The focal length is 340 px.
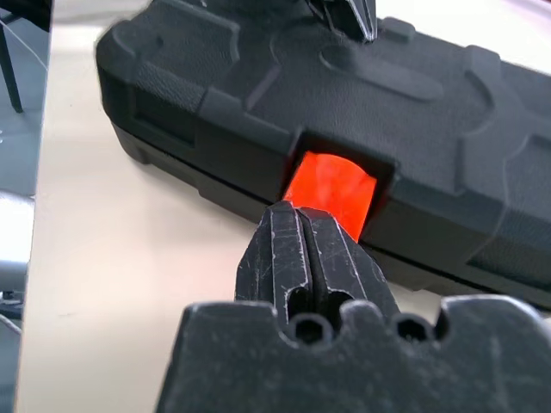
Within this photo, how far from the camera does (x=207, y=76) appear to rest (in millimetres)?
137

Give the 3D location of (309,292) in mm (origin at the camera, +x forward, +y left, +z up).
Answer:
(63, -7, -16)

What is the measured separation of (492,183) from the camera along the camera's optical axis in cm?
12.3

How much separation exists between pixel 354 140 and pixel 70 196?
0.134 meters

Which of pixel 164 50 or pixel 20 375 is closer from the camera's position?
pixel 20 375

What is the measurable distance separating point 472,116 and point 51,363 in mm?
188

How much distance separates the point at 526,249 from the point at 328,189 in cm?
7.6

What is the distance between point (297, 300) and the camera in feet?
0.203

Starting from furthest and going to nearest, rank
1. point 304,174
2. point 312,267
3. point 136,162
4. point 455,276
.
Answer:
point 136,162 → point 455,276 → point 304,174 → point 312,267

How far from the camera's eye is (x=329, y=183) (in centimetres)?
11.1

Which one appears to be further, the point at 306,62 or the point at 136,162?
the point at 136,162

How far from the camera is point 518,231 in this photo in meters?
0.119

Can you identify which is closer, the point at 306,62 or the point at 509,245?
the point at 509,245

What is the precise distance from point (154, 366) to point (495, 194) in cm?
13.9

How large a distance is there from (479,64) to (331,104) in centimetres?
9.0

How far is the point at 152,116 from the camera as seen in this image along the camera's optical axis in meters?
0.142

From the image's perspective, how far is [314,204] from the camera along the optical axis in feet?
0.354

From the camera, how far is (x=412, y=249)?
0.133m

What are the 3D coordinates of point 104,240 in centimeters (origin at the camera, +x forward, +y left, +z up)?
(15.3, 7.6, -1.7)

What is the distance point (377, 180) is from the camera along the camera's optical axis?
12.4 centimetres

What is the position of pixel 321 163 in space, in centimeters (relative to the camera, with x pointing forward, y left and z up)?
(11.9, -1.7, 1.4)

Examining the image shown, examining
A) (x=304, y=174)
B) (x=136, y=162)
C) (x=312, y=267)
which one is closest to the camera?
(x=312, y=267)

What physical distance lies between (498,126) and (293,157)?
0.088 metres
